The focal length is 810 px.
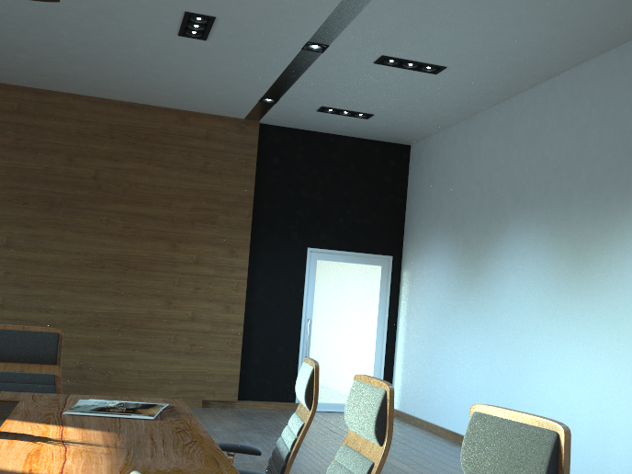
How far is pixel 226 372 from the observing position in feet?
34.0

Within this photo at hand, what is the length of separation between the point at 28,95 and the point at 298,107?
3.20 m

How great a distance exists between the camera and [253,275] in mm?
10638

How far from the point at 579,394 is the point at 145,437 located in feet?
15.1

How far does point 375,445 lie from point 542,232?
5376 millimetres

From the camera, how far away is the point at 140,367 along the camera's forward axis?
397 inches

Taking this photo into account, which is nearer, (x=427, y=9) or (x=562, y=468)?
(x=562, y=468)

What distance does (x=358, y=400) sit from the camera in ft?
9.17

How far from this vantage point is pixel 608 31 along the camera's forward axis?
647cm

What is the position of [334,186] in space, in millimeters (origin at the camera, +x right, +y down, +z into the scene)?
(257, -664, 11000)

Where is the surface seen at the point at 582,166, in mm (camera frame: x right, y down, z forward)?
(2329, -613, 7062)

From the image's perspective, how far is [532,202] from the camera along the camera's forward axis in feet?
25.8

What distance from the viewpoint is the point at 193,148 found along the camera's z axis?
34.3 ft

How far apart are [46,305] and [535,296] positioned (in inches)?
227

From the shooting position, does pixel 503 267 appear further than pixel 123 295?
No

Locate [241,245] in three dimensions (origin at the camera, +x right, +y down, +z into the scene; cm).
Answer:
(-95, 12, 1052)

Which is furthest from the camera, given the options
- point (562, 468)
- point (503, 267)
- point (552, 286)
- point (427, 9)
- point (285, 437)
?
point (503, 267)

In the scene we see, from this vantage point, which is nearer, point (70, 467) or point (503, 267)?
point (70, 467)

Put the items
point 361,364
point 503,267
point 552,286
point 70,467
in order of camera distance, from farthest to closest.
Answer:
point 361,364 → point 503,267 → point 552,286 → point 70,467

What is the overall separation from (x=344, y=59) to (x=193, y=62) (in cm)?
159

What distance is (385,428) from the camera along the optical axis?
8.48 feet

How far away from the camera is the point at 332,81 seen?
28.1 ft

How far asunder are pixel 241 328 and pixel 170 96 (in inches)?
117
